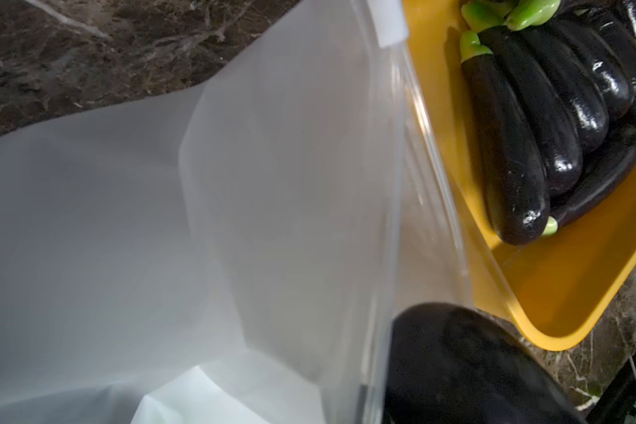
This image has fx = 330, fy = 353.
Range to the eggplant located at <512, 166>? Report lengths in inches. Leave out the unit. 9.5
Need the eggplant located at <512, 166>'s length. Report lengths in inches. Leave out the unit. 5.5
